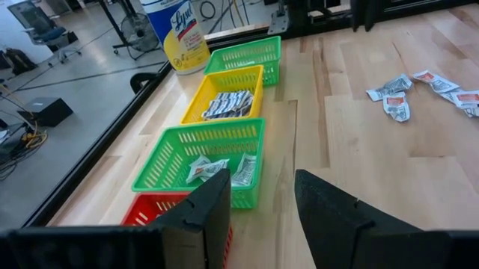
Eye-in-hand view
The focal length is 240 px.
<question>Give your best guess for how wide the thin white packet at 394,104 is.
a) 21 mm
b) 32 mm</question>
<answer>b)</answer>
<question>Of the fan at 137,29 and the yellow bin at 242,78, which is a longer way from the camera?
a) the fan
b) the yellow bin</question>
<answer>a)</answer>
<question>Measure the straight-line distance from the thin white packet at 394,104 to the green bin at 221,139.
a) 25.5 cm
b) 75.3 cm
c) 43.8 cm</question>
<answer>a)</answer>
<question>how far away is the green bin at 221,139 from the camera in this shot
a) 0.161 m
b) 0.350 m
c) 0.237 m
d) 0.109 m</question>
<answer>b)</answer>
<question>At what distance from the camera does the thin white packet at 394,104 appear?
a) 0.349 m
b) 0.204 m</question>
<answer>a)</answer>
